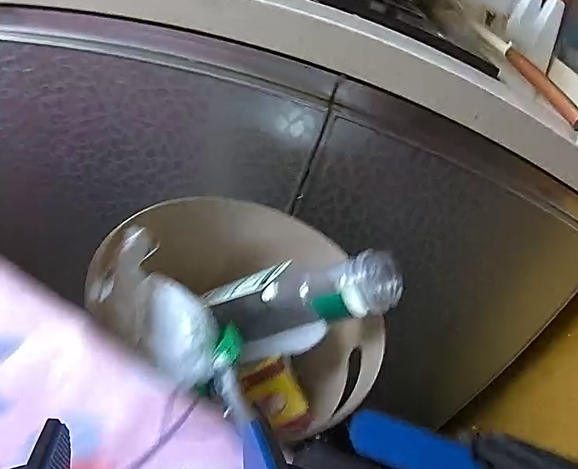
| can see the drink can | N |
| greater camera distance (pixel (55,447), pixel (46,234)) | pixel (46,234) |
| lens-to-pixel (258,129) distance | 45cm |
